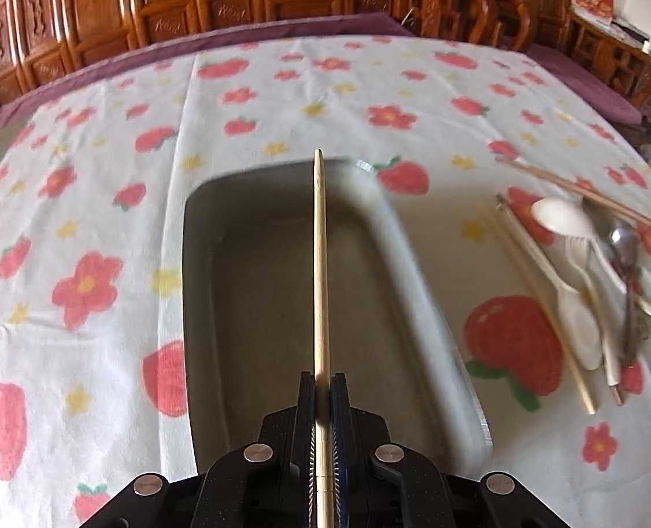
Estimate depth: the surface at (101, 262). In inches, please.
Around 9.7 inches.
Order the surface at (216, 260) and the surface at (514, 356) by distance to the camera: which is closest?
The surface at (514, 356).
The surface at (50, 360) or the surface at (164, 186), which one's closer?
The surface at (50, 360).
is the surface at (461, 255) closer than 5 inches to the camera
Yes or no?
No.
